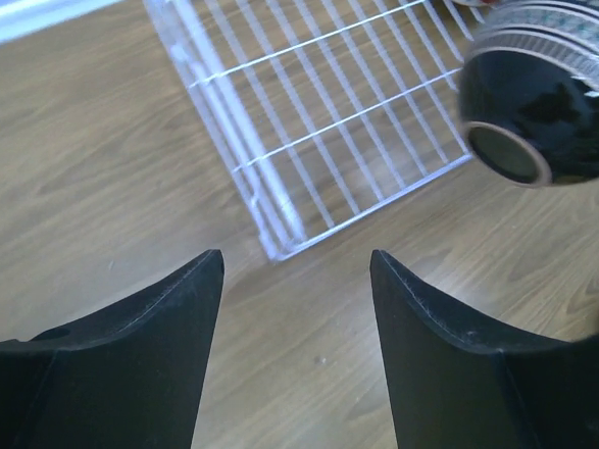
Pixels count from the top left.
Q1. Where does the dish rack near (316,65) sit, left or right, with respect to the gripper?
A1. right

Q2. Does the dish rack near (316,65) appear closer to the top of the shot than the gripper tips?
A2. yes

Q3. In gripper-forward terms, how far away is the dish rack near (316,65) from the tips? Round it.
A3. 31 cm

